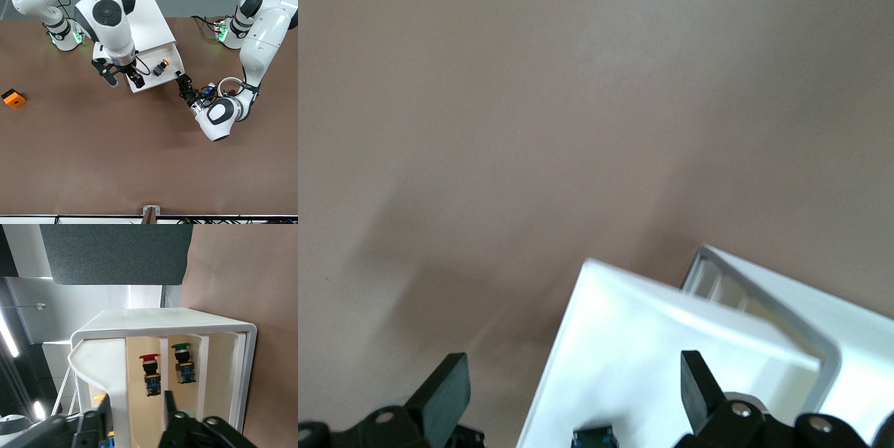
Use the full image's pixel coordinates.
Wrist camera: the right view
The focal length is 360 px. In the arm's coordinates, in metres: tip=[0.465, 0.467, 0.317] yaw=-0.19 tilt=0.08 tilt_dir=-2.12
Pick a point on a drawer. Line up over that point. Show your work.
Drawer: at (652, 345)
Spot straight below the gripper: (585, 281)
Error right in the image: about 0.049 m
Error up in the image: about -0.055 m
Image right, in the arm's axes = (cos(yaw), sin(yaw)) = (cos(-0.19), sin(-0.19)) = (0.982, -0.189)
Image up, in the arm's axes = (-sin(yaw), cos(yaw)) = (0.189, 0.982)
Move = error right * image right + error up * image up = 0.049 * (0.982, -0.189) + (-0.055) * (0.189, 0.982) = (0.038, -0.063) m
New position = tip + move = (0.465, 0.467) + (0.038, -0.063) = (0.503, 0.404) m
Length of the move = sqrt(0.038^2 + (-0.063)^2) = 0.074 m
Lined up before moving (within 0.02 m)? 0.074 >= 0.02, so no
